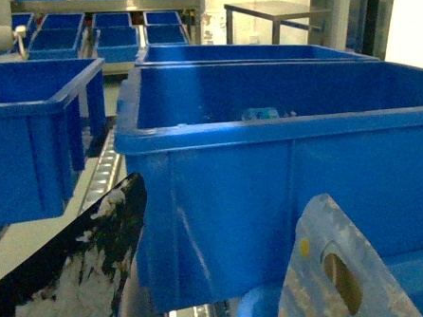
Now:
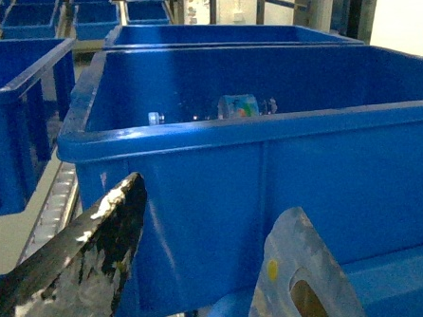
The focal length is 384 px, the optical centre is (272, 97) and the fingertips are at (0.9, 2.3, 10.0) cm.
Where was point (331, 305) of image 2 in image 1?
[358, 268]
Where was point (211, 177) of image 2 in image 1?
[244, 172]
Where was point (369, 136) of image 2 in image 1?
[385, 138]
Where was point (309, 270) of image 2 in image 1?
[338, 242]
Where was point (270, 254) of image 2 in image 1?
[302, 235]
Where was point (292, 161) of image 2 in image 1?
[316, 160]
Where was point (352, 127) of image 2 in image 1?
[370, 129]
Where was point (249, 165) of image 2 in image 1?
[279, 162]
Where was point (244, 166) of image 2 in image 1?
[274, 163]
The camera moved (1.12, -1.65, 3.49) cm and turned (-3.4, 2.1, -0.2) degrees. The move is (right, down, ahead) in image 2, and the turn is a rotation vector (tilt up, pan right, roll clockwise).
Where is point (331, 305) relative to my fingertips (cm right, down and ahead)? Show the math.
Match in image 1: (358, 268)
Lens distortion: small
Corrected for the turn = (358, 268) rotated by (3.4, -2.1, 0.2) degrees = (341, 240)
Disparity in y = 240 - 305 = -65 px
Pixels from centre = 240 - 97 = 143 px
Depth = (focal length * move down - pixels from centre * move ahead) / disparity = (384 * (-1.65) - 143 * 3.49) / (-65) = (-633.6 - 499.07) / (-65) = -1132.67 / (-65) = 17.4 cm
Right of the camera = (x - centre x) * depth / focal length = (331 - 272) * 17.4 / 384 = 2.7 cm
Down from the camera = (y - centre y) * depth / focal length = (305 - 97) * 17.4 / 384 = 9.4 cm
Offset = (right, down, depth) - fingertips = (2.7, 9.4, 17.4) - (0.9, 2.3, 10.0) = (1.8, 7.1, 7.4) cm
Would closing now pinch that exact spot? no
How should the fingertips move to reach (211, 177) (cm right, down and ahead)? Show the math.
Match in image 1: (244, 172)
Lens distortion: small
Corrected for the turn = (244, 172) rotated by (3.4, -2.1, 0.2) degrees = (230, 149)
Disparity in y = 149 - 177 = -28 px
Pixels from centre = 149 - 97 = 52 px
Depth = (focal length * move down - pixels from centre * move ahead) / disparity = (384 * (-1.65) - 52 * 3.49) / (-28) = (-633.6 - 181.48) / (-28) = -815.08 / (-28) = 29.1 cm
Right of the camera = (x - centre x) * depth / focal length = (211 - 272) * 29.1 / 384 = -4.6 cm
Down from the camera = (y - centre y) * depth / focal length = (177 - 97) * 29.1 / 384 = 6.1 cm
Offset = (right, down, depth) - fingertips = (-4.6, 6.1, 29.1) - (0.9, 2.3, 10.0) = (-5.5, 3.8, 19.1) cm
Would closing now pinch that exact spot? no
